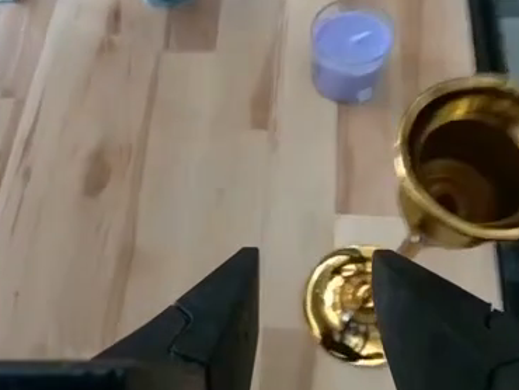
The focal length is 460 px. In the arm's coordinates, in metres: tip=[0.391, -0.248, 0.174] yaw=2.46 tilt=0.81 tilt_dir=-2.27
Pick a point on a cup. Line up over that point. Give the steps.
Cup: pixel (352, 37)
Where the gripper would land: (290, 361)
Error right in the picture ≈ 0.042 m
Error up in the picture ≈ 0.188 m
Picture right, in the arm's axes = (cos(yaw), sin(yaw)) = (cos(2.46), sin(2.46)) = (-0.777, 0.630)
Picture up, in the arm's axes = (-sin(yaw), cos(yaw)) = (-0.630, -0.777)
Move = error right × picture right + error up × picture up = 0.042 × (-0.777, 0.630) + 0.188 × (-0.630, -0.777) = (-0.151, -0.120) m
Target = tip + move = (0.391, -0.248) + (-0.151, -0.120) = (0.240, -0.368) m
Length of the move = √((-0.151)² + (-0.120)²) = 0.193 m
Lined up before the move (within 0.02 m)? 0.193 ≥ 0.02, so no
